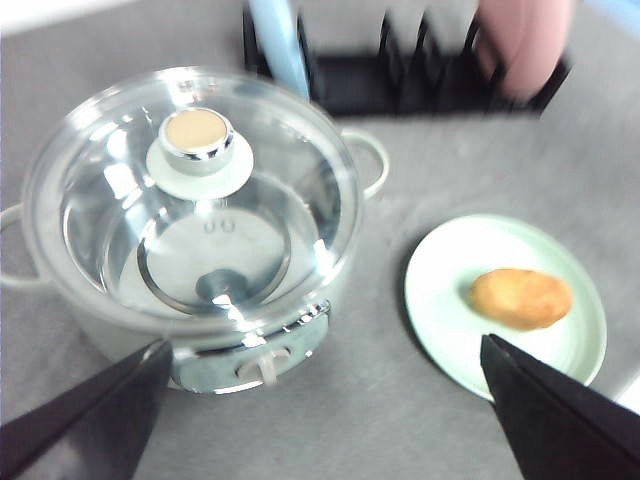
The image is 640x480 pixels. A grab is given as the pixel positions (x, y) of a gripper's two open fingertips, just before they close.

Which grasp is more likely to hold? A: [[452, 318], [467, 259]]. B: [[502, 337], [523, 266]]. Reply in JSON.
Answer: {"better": "B", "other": "slips"}

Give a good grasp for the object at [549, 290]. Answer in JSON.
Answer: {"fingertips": [[516, 266], [527, 345]]}

